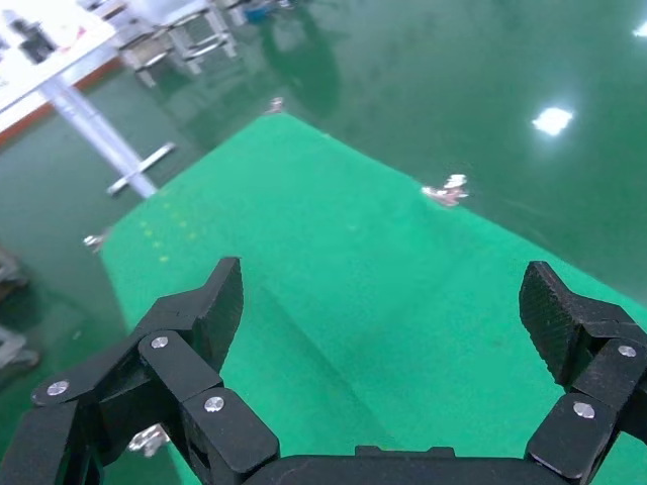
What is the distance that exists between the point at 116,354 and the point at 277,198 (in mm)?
782

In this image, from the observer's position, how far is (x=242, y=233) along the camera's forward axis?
861 millimetres

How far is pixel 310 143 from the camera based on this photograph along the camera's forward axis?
922mm

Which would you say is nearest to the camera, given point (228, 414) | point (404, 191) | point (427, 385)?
point (228, 414)

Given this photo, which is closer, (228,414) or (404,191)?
(228,414)

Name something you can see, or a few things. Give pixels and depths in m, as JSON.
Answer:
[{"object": "green table cover", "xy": [361, 263], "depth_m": 0.700}]

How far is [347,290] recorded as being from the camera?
0.68m

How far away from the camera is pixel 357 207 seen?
2.532ft

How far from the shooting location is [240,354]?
2.329ft

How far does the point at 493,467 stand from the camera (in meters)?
0.07

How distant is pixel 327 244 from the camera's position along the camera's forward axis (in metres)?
0.76

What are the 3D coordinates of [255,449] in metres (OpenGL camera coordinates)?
(-0.011, -0.035, -0.075)

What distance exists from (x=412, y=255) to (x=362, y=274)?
0.09 metres

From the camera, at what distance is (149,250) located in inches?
37.84

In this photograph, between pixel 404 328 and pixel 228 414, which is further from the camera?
pixel 404 328

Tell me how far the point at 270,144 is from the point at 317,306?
0.44 m

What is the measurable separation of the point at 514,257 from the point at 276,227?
1.406ft

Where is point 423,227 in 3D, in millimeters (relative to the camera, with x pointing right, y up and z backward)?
(155, 23, -675)
